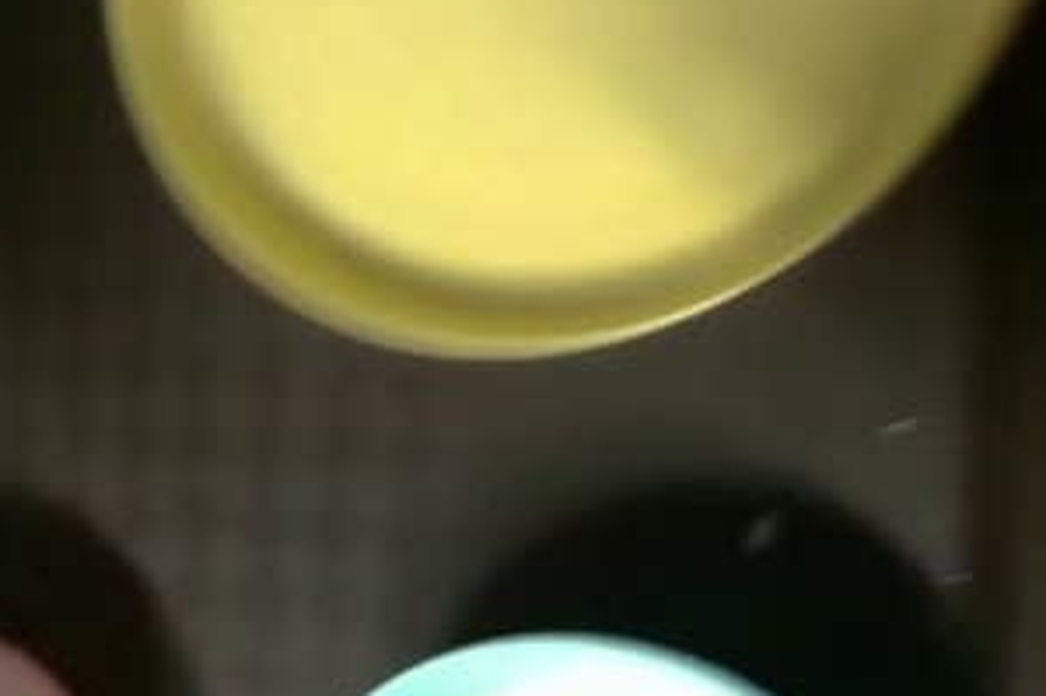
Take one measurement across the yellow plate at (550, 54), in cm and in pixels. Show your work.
Real size: about 16.8 cm
Edges: (124, 83), (970, 83)
Size in the image = 970 - 124 = 846 px
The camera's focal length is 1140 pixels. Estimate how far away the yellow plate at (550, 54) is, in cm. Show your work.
Distance = focal length * real size / size in the image = 1140 * 16.8 / 846 = 22.6 cm
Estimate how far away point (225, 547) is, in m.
0.260
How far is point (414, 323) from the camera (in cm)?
23.1
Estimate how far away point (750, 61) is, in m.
0.213
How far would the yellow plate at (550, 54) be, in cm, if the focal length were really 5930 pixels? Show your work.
Distance = focal length * real size / size in the image = 5930 * 16.8 / 846 = 117.8 cm
